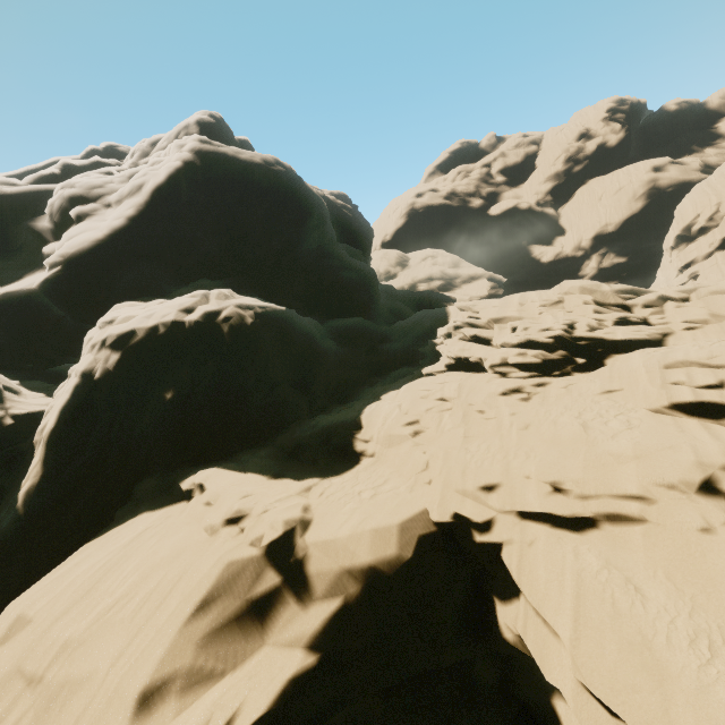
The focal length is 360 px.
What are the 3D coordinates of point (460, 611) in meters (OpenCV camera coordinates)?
(2.28, 5.80, 8.45)

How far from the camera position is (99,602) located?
332 inches

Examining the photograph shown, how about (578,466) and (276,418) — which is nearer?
(578,466)

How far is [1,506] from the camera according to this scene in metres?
12.9

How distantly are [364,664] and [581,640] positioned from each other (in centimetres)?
444

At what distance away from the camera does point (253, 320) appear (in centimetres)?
1642

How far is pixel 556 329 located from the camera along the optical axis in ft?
46.7

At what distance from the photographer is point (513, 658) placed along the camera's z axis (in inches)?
314

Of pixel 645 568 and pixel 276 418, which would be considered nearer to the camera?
pixel 645 568

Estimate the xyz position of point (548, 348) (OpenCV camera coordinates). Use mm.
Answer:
(7197, -547, 14000)

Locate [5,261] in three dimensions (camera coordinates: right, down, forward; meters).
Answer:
(-26.19, -7.43, 26.56)

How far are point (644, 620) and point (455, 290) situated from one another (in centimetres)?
7643

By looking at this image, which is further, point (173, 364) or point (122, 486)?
point (173, 364)

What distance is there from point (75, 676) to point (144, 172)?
3116cm

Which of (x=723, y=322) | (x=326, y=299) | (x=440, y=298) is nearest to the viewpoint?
(x=723, y=322)

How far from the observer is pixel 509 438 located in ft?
33.7

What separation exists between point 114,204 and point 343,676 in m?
31.4

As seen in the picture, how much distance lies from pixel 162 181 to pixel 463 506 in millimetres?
28932

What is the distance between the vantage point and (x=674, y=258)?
202ft

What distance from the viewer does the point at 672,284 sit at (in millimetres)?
62656

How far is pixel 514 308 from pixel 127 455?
57.7ft

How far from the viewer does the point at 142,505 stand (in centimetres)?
1159

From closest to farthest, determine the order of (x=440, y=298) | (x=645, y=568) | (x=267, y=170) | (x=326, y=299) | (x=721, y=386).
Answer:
(x=645, y=568)
(x=721, y=386)
(x=326, y=299)
(x=267, y=170)
(x=440, y=298)
